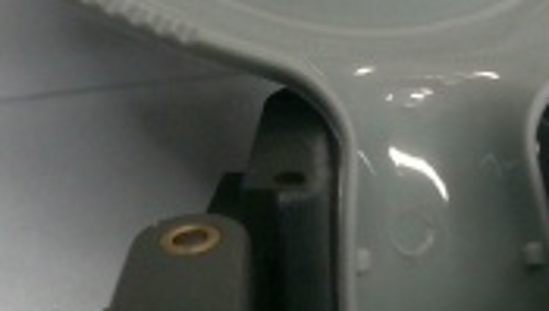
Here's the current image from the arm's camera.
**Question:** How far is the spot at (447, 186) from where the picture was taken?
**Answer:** approximately 3.8 inches

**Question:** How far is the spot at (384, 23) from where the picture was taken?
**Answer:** approximately 5.0 inches

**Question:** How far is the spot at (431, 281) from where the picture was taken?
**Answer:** approximately 3.5 inches

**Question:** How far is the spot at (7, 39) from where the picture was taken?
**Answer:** approximately 5.7 inches

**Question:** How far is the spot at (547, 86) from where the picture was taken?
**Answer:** approximately 3.8 inches

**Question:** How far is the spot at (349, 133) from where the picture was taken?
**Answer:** approximately 3.8 inches

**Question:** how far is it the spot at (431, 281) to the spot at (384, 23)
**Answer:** approximately 2.2 inches

